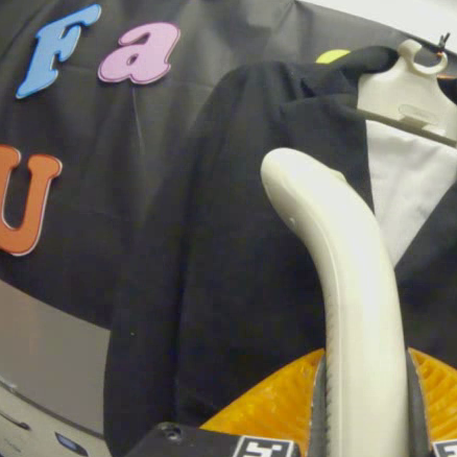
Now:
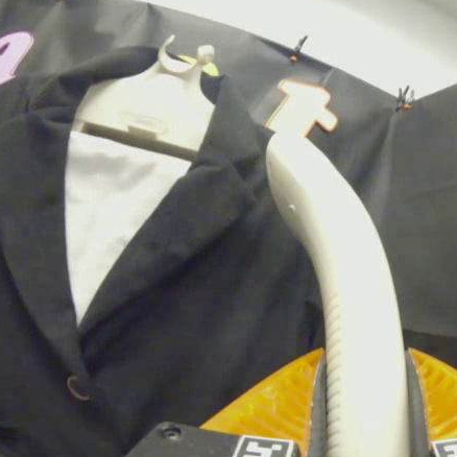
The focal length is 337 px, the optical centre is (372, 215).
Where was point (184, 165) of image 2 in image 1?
[455, 151]
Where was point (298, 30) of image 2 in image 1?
[441, 28]
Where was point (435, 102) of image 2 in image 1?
out of view
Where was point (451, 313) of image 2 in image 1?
out of view
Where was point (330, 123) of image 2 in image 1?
out of view
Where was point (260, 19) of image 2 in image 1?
[396, 15]
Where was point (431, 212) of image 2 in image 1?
out of view
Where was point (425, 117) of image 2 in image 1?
out of view
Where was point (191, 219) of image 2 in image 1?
out of view
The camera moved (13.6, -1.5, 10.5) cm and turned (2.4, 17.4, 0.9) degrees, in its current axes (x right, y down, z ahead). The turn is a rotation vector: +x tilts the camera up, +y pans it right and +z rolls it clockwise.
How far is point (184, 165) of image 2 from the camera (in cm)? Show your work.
Match in image 1: (455, 151)
Lens distortion: too large to triangulate
Depth by eye ≈ 23.4 cm
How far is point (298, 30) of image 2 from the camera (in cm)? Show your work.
Match in image 1: (441, 28)
Lens distortion: too large to triangulate
Depth by eye ≈ 94.6 cm
